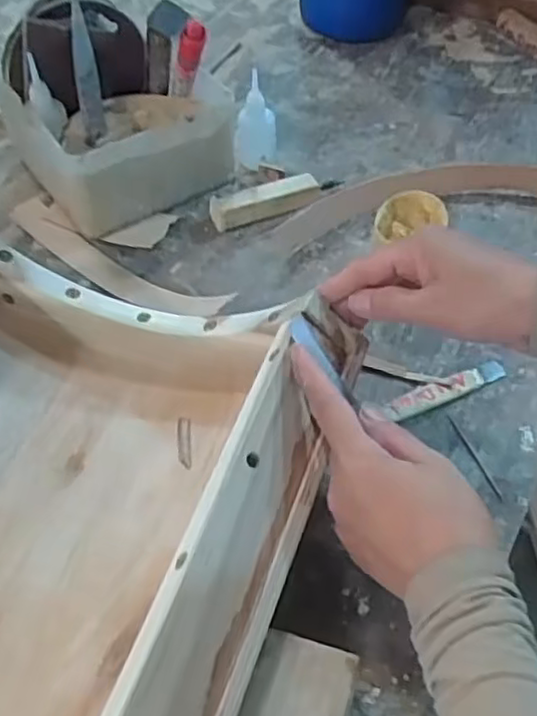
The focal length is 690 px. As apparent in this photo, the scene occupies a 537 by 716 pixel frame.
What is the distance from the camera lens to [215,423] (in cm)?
45.1

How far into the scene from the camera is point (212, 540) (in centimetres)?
32.2

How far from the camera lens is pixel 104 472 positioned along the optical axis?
0.446 meters

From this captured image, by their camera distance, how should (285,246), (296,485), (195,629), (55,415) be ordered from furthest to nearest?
1. (285,246)
2. (55,415)
3. (296,485)
4. (195,629)

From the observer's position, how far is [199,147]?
0.599 m

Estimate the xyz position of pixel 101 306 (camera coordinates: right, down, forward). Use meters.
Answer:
(-0.115, -0.035, 0.490)

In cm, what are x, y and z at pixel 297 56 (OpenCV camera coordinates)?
(3.3, -32.9, 78.7)

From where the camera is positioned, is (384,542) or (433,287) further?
(433,287)

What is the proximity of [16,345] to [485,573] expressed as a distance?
1.206 ft

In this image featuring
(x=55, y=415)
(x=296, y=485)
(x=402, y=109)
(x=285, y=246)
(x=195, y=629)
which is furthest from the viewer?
(x=402, y=109)

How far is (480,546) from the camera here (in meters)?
0.292

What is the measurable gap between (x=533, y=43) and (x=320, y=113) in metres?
0.271

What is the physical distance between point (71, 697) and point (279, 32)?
735 millimetres

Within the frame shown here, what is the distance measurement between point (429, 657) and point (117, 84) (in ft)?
1.771

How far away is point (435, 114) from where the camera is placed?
0.713 m

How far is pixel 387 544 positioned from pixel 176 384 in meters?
0.223

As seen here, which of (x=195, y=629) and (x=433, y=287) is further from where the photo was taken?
(x=433, y=287)

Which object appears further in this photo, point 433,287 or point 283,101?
point 283,101

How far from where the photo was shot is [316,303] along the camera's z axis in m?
0.412

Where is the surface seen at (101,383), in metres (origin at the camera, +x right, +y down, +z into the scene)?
(-0.119, 0.019, 0.499)

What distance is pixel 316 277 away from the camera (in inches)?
22.77

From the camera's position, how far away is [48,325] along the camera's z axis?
51.4 centimetres

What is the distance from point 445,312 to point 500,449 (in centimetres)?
15.3
